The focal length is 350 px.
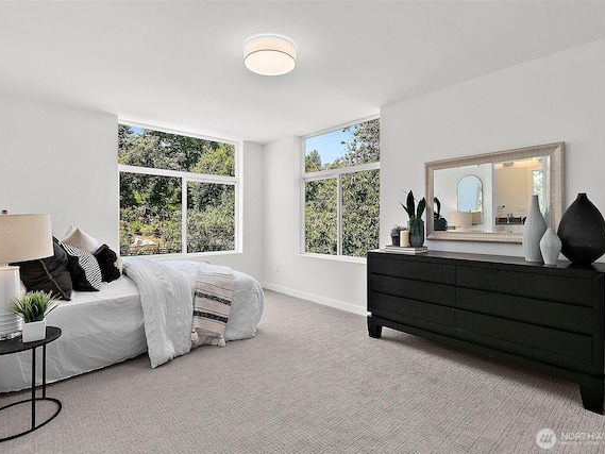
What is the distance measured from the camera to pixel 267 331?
3.55 metres

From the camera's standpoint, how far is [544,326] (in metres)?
2.32

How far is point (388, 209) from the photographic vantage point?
12.7 ft

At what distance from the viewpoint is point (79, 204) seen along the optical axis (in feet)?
12.9

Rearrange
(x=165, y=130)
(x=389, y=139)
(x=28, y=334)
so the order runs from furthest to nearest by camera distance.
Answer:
(x=165, y=130)
(x=389, y=139)
(x=28, y=334)

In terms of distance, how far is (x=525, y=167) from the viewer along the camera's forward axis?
9.40 feet

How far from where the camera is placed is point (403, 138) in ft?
12.2

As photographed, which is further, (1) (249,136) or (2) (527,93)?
(1) (249,136)

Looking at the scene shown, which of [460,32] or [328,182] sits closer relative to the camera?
[460,32]

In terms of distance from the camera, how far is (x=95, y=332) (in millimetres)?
2513

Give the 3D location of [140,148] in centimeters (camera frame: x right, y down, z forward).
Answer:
(-217, -106, 460)

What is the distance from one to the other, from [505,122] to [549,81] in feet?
1.30

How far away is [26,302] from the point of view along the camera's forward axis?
1899 mm

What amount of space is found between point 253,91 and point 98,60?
134 cm

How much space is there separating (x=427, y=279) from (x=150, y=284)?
2319mm

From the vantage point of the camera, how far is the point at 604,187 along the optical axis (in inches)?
98.6

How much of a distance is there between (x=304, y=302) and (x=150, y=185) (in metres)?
2.65

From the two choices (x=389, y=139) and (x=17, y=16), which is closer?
(x=17, y=16)

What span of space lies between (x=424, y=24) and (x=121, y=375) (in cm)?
322

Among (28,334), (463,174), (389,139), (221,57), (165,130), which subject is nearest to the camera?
(28,334)

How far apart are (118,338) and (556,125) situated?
374 centimetres

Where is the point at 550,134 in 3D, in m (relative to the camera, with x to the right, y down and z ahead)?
(1.92, -0.72, 2.74)

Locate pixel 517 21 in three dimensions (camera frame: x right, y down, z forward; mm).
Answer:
(1378, -1318, 2266)
